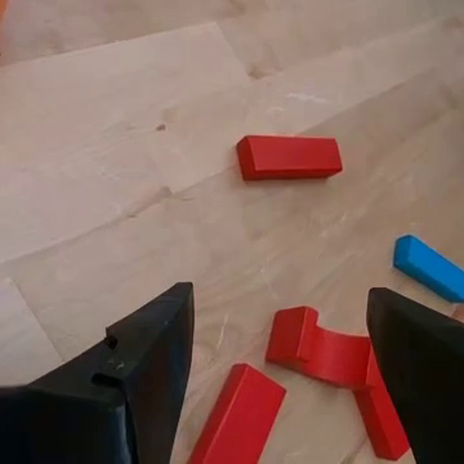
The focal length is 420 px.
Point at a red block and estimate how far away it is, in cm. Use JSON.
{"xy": [275, 156], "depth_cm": 26.6}
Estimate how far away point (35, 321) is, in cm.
18.7
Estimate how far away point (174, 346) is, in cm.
8.4
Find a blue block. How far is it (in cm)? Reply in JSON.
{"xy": [418, 259], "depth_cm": 31.6}
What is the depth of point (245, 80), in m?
0.289
